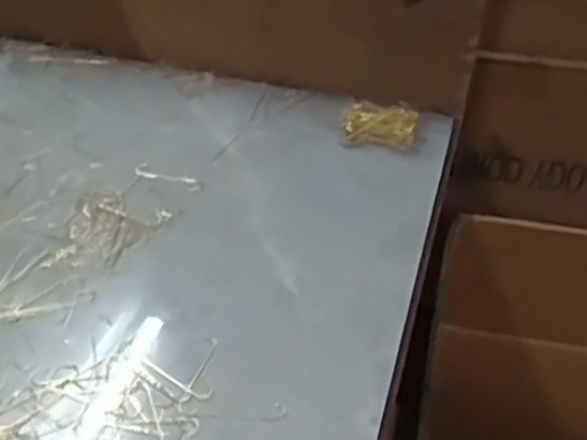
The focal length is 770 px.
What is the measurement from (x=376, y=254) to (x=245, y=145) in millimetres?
190

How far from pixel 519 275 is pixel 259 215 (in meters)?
0.31

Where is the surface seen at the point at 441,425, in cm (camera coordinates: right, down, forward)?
(18.3, 25.4, 94.2)

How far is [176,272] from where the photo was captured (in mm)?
563

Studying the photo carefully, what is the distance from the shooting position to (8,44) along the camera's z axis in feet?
2.81

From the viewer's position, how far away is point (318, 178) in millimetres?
672

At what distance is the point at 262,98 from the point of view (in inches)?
30.69

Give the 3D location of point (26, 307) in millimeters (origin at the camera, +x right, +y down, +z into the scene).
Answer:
(-184, 60, 533)

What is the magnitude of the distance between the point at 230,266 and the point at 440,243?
0.28 metres

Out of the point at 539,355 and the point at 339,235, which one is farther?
the point at 539,355

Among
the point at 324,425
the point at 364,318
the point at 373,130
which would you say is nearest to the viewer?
the point at 324,425

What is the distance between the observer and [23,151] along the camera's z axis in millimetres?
693

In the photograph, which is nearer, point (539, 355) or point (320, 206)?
point (320, 206)

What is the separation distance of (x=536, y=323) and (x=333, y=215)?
32.5 cm

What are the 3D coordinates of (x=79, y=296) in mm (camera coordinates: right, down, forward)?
(-150, 54, 545)

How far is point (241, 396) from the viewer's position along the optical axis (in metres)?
0.48

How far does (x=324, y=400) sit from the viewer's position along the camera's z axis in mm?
484

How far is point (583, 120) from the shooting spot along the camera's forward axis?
0.77 metres

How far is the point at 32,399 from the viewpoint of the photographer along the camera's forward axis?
1.548 ft

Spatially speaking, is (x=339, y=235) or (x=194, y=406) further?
(x=339, y=235)

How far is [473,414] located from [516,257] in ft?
0.84

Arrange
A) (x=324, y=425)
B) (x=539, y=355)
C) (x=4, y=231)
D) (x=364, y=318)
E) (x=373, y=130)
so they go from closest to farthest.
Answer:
(x=324, y=425) → (x=364, y=318) → (x=4, y=231) → (x=373, y=130) → (x=539, y=355)

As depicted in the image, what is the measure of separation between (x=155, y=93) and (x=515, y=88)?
36.7 centimetres
